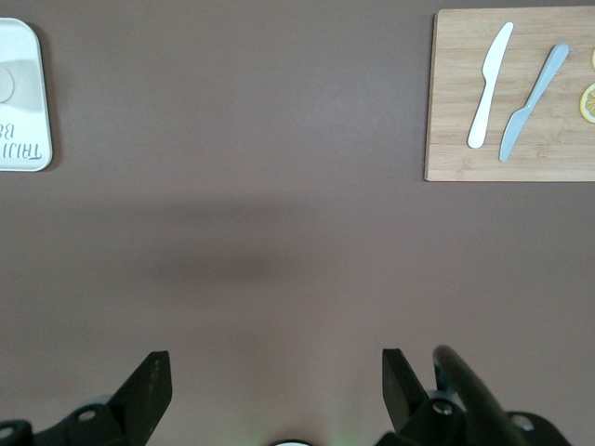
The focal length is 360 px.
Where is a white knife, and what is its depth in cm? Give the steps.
Location: (493, 62)
Opposite edges: (472, 147), (503, 26)
Span in pixels = sqrt((503 - 472)^2 + (147 - 26)^2) = 125 px
Real span: about 16.6 cm
Depth = focal length * real span / span in pixels = 360 * 16.6 / 125 = 47.8 cm
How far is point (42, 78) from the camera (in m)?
0.543
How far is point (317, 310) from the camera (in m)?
0.602
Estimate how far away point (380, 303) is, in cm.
59.6
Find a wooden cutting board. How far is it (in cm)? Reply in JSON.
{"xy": [554, 148], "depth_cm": 52.1}
